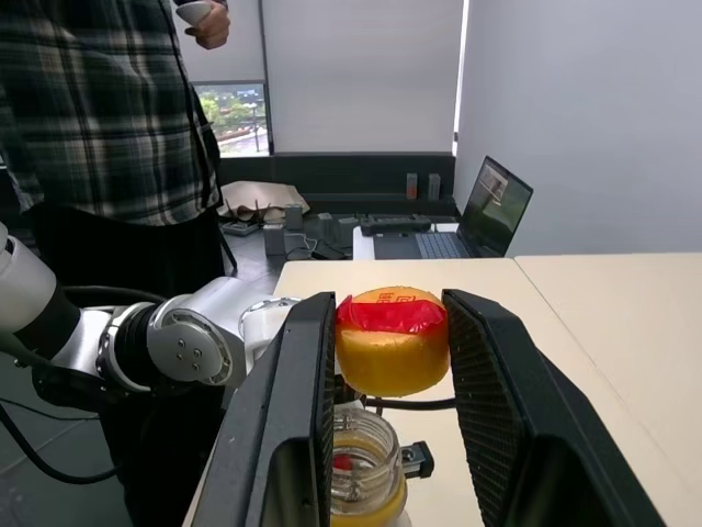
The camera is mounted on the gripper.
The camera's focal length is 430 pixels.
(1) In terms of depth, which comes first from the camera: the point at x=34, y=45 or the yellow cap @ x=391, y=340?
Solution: the yellow cap @ x=391, y=340
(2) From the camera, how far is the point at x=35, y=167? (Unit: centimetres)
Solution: roughly 57.2 cm
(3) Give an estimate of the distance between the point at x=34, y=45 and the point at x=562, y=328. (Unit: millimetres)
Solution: roughly 723 mm
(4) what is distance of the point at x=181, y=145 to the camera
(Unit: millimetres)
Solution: roughly 707 mm
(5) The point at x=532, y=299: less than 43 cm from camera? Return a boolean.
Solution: false
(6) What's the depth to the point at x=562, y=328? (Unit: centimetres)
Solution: roughly 50.8 cm
